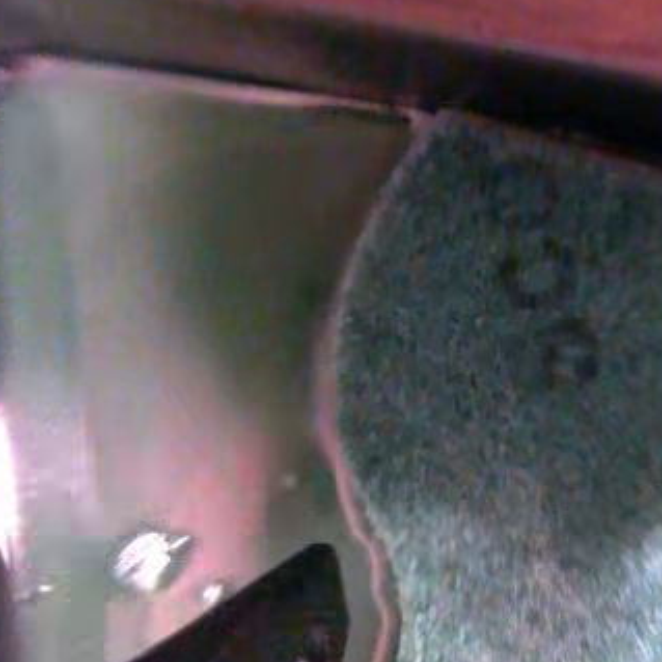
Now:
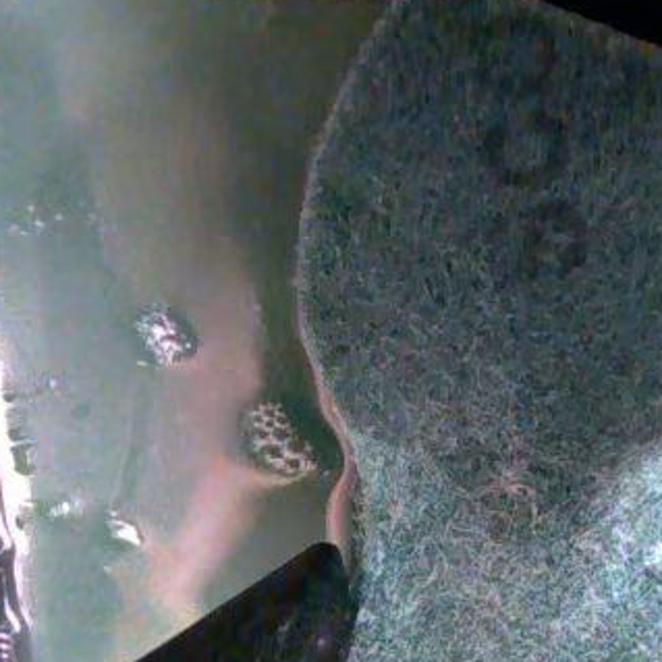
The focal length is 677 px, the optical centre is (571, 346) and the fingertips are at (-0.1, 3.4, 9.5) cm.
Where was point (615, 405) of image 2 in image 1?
[636, 495]
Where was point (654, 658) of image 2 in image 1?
out of view
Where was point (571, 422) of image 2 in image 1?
[596, 514]
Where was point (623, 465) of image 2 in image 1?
[650, 549]
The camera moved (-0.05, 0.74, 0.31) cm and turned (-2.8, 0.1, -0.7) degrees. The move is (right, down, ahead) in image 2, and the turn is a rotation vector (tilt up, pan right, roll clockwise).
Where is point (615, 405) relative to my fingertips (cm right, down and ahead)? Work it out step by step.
Match in image 1: (636, 495)
Lens distortion: small
Without the rotation = (636, 495) rotated by (2.8, -0.1, 0.7) degrees = (633, 461)
Shift in y = 461 − 405 = 56 px
Pixels from centre = 461 − 346 = 115 px
Depth = (focal length × move down − pixels from centre × move ahead) / shift = (677 × 0.74 − 115 × 0.31) / 56 = (500.98 − 35.65) / 56 = 465.33 / 56 = 8.3 cm
Right of the camera = (x − centre x) × depth / focal length = (615 − 571) × 8.3 / 677 = 0.5 cm
Down from the camera = (y − centre y) × depth / focal length = (405 − 346) × 8.3 / 677 = 0.7 cm
From the fingertips = (right, down, depth) − fingertips = (0.5, 0.7, 8.3) − (-0.1, 3.4, 9.5) = (0.6, -2.7, -1.2) cm
Between the fingers? no
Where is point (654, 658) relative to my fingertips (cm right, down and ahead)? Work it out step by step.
Match in image 1: out of view, so can't triangulate
Estimated depth ≈ 9.6 cm
Right of the camera = (x − centre x) × depth / focal length = (654 − 571) × 9.6 / 677 = 1.2 cm
Down from the camera = (y − centre y) × depth / focal length = (658 − 346) × 9.6 / 677 = 4.4 cm
From the fingertips = (right, down, depth) − fingertips = (1.2, 4.4, 9.6) − (-0.1, 3.4, 9.5) = (1.3, 1.0, 0.1) cm
Between the fingers? maybe
